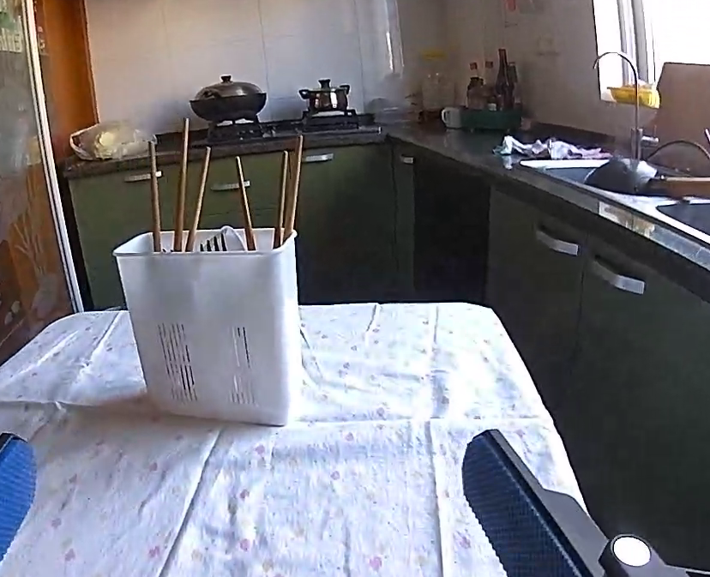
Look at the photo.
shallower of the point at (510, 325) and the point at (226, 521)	the point at (226, 521)
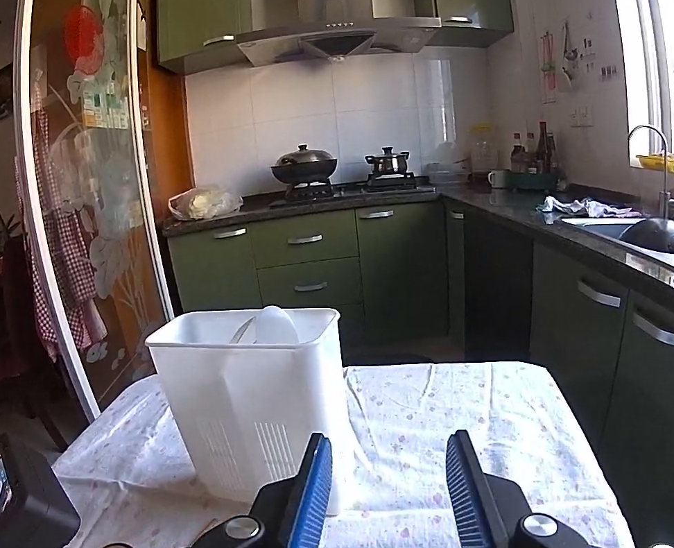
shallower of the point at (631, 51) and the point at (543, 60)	the point at (631, 51)
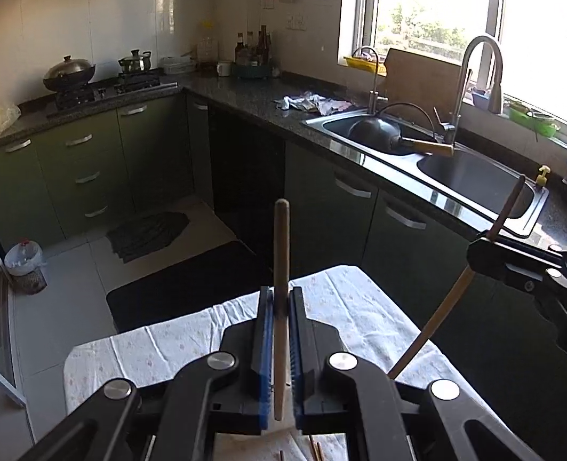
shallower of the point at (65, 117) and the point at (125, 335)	the point at (125, 335)
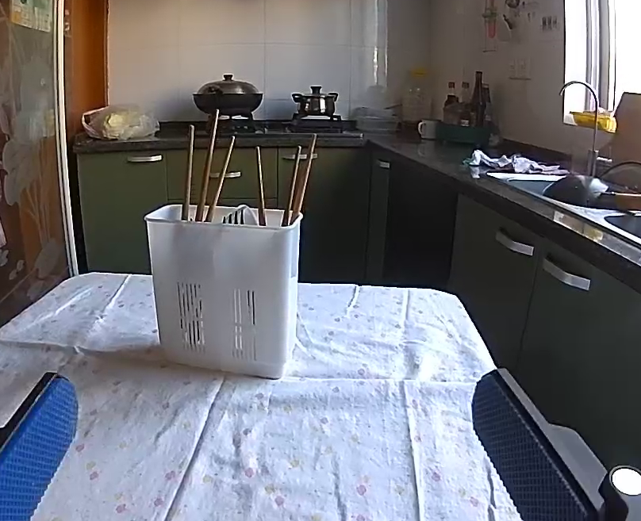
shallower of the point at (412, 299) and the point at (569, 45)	the point at (412, 299)
